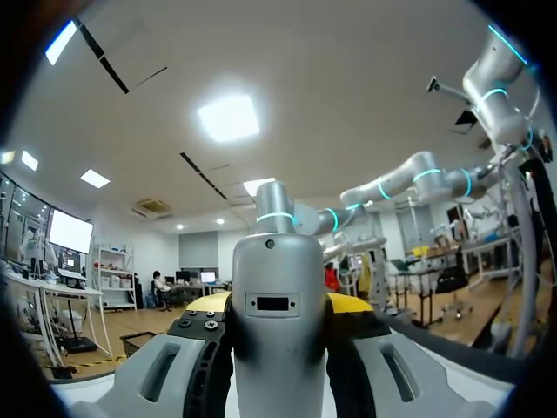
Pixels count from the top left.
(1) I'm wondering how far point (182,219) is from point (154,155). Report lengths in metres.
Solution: 2.78
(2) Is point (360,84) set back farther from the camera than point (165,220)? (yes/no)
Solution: No.
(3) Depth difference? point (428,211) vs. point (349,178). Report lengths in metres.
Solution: 0.70
